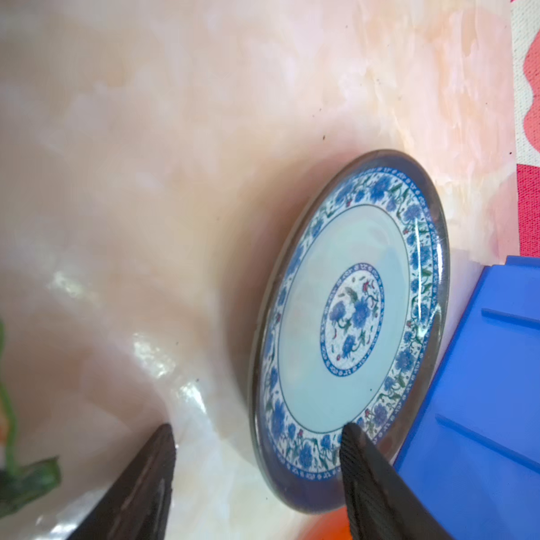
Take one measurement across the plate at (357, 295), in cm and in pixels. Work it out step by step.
Physical span ≈ 14.2 cm
Edge pixels: (313, 512), (386, 150)
Span in pixels = √((386 − 313)² + (512 − 150)²) = 369 px
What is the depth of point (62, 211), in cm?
7.2
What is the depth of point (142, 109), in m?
0.080
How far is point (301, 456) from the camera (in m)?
0.131
